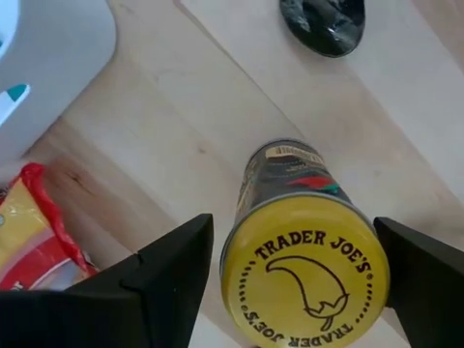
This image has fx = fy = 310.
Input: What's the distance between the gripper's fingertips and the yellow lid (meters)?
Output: about 0.027 m
